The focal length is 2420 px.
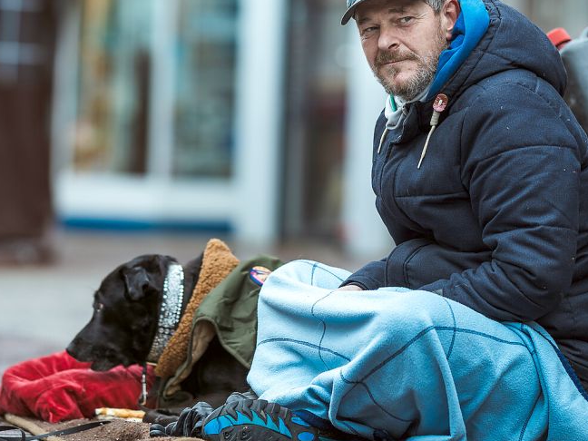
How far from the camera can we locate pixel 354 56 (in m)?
26.1

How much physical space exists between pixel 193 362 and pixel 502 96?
1.98 metres

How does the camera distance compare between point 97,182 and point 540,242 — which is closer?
point 540,242

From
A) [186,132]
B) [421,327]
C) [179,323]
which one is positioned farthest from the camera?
[186,132]

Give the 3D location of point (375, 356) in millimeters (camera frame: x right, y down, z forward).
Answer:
(184, 307, 5475)

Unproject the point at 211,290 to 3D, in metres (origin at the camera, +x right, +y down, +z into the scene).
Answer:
(-0.25, 0.22, 7.39)

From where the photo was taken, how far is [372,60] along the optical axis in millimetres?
6104

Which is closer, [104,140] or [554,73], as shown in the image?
[554,73]

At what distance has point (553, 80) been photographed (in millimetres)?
5925

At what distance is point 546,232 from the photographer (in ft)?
17.8

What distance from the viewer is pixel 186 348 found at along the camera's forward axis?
7427mm

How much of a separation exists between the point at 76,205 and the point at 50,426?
26.3 m

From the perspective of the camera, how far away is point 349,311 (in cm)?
570

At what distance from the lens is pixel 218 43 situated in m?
31.6

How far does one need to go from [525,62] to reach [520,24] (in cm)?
16

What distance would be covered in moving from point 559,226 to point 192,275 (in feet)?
7.65

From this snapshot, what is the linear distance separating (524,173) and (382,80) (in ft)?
2.36

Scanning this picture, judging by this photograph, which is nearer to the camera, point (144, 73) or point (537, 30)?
point (537, 30)

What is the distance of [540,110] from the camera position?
563 cm

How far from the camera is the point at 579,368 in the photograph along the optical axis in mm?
5894

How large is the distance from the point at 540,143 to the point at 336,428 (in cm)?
94

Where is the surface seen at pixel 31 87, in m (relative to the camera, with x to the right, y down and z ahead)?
(-2.48, -1.25, 22.76)

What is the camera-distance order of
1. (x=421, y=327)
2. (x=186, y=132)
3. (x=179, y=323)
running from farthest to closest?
(x=186, y=132)
(x=179, y=323)
(x=421, y=327)
